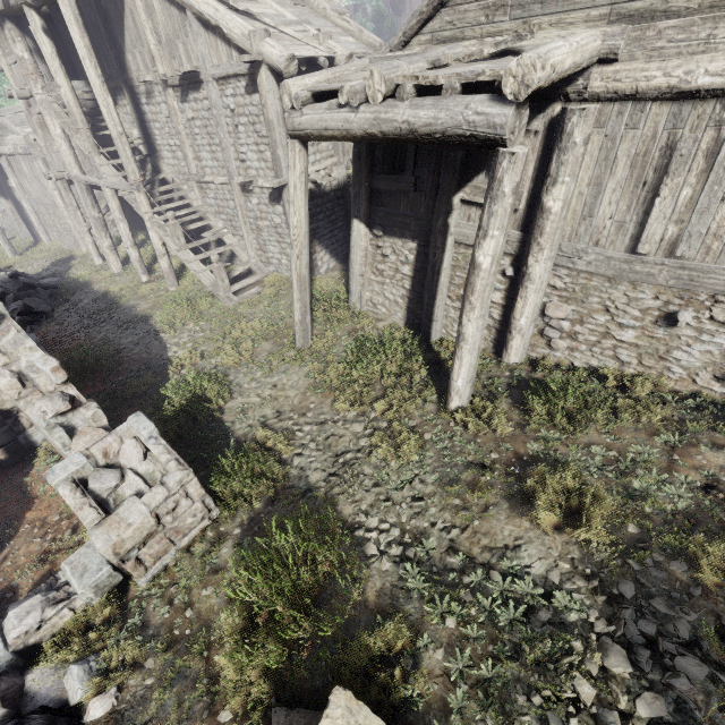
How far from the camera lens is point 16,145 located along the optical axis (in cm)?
1812

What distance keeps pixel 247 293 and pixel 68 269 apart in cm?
1235

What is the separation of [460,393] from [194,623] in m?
5.20

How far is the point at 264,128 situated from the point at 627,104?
30.2ft

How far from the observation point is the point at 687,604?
11.7 feet

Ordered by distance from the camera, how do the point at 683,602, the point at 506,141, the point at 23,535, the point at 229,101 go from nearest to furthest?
1. the point at 683,602
2. the point at 506,141
3. the point at 23,535
4. the point at 229,101

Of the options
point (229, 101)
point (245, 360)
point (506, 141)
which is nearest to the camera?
point (506, 141)

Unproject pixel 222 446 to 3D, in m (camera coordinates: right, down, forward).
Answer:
(-2.86, 1.72, 7.41)

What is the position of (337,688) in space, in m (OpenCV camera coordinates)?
(-0.21, 2.73, 3.04)

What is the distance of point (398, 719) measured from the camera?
3355 mm

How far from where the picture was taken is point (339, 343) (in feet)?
32.2

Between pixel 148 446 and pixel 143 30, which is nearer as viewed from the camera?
pixel 148 446

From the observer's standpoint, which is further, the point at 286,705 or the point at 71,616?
the point at 71,616

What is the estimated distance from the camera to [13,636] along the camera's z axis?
4.48 m

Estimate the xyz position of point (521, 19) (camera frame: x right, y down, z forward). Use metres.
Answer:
(2.53, -5.45, 5.76)

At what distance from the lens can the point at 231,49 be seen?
1004cm

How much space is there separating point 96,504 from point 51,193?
21002 mm

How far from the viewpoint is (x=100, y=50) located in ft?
43.0

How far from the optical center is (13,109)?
17938 mm

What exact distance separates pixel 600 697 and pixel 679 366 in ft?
17.1

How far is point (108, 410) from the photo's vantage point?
9188 millimetres

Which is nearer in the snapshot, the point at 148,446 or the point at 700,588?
the point at 700,588

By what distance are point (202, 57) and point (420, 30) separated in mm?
7339
